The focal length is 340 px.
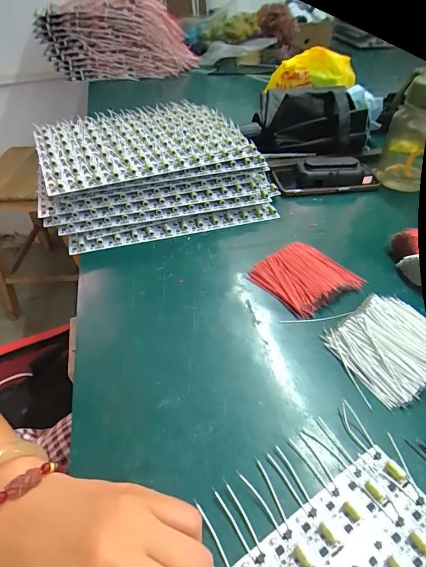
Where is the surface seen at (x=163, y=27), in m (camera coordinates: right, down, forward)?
(-0.141, -0.728, 0.957)

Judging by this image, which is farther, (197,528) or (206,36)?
(206,36)

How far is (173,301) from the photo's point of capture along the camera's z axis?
0.369 metres

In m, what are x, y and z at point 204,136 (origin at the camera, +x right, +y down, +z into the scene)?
(-0.013, -0.231, 0.528)

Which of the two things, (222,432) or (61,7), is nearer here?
(222,432)

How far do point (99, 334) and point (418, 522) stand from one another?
298 millimetres

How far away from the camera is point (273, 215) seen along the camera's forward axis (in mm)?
489

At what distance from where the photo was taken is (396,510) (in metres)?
0.230

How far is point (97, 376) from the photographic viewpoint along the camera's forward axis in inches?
12.02

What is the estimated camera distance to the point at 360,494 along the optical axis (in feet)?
0.778

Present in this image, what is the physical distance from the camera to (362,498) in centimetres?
23.5

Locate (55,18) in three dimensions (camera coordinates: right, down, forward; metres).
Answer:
(-0.413, -0.694, 0.883)

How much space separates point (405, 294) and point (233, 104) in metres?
0.734

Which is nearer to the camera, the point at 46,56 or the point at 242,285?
the point at 242,285

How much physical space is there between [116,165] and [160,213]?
0.090 metres

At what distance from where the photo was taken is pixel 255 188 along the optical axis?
486 mm

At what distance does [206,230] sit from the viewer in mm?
469

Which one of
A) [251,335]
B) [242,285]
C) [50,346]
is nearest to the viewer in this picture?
[251,335]

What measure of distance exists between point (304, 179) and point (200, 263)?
0.240 metres

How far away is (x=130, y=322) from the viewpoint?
1.147ft

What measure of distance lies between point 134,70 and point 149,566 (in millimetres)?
1164

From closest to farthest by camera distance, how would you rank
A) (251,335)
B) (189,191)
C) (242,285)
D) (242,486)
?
1. (242,486)
2. (251,335)
3. (242,285)
4. (189,191)

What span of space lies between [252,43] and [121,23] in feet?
1.224
